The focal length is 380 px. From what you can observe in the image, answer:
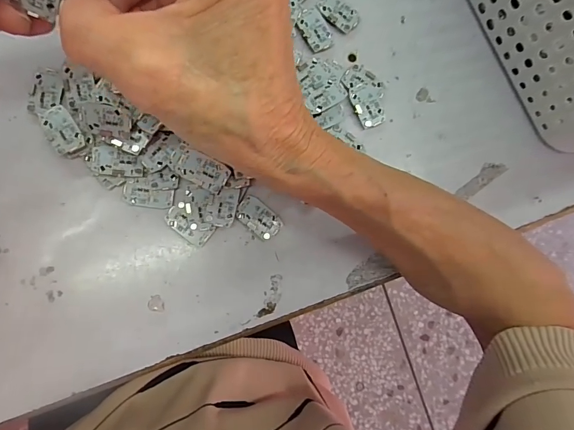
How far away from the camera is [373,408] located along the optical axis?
109.3 centimetres

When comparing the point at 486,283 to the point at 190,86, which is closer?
the point at 190,86

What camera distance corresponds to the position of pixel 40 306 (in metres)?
0.21

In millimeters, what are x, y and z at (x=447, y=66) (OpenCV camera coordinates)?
(113, -106, 279)

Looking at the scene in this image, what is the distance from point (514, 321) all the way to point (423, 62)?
179 millimetres

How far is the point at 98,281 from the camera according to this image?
0.22 m

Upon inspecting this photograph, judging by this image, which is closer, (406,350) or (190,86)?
(190,86)

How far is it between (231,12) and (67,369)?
0.21 metres

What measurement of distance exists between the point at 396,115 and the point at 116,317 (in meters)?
0.23

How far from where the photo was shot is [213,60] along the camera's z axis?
12.3cm

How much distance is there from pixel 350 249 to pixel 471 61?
16.4 centimetres

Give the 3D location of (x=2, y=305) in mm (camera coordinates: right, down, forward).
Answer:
(-166, 53, 208)

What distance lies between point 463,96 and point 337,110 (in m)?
0.10

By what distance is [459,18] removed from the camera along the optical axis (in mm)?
282

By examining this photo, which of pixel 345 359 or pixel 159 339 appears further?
pixel 345 359

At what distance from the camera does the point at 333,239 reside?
0.25 meters

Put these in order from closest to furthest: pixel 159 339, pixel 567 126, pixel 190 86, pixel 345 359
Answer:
pixel 190 86
pixel 159 339
pixel 567 126
pixel 345 359

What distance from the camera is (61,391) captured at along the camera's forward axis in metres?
0.21

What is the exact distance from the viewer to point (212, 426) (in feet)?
1.06

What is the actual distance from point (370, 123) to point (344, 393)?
3.252 feet

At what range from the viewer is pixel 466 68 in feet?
0.93

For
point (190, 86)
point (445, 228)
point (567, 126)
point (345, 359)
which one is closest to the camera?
point (190, 86)

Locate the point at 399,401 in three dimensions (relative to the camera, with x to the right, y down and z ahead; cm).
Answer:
(32.1, 53.8, 110.9)
